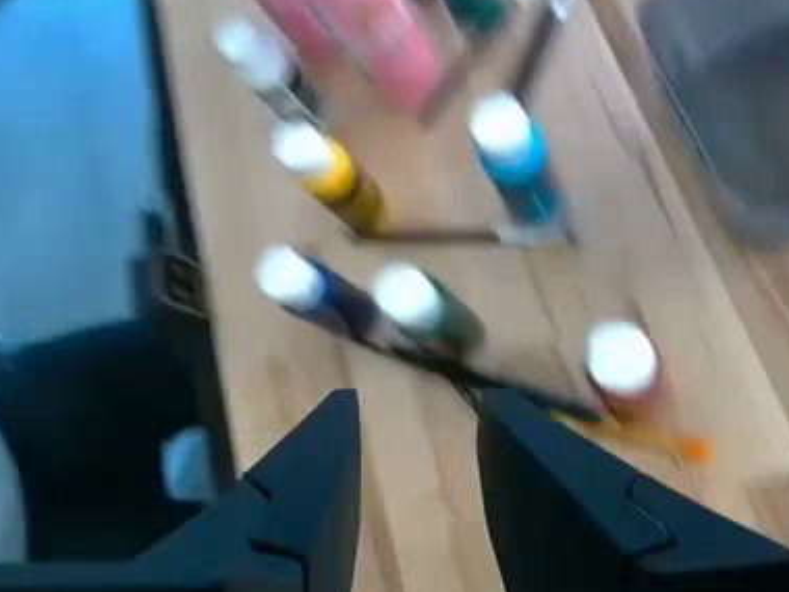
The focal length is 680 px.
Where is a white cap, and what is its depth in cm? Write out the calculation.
Position in the image: (621, 352)
Endpoints: (621, 320), (621, 393)
Span in the image = 393 − 320 = 73 px
True span ≈ 3.0 cm
Distance from the camera = focal length × true span / span in the image = 680 × 3.0 / 73 = 27.9 cm
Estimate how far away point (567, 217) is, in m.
0.405
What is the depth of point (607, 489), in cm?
7.0
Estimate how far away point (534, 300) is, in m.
0.400
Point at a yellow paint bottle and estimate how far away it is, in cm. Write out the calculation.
Position in the image: (312, 154)
Endpoints: (311, 193), (348, 156)
Span in the image = √((348 − 311)² + (193 − 156)²) = 52 px
True span ≈ 3.0 cm
Distance from the camera = focal length × true span / span in the image = 680 × 3.0 / 52 = 39.2 cm
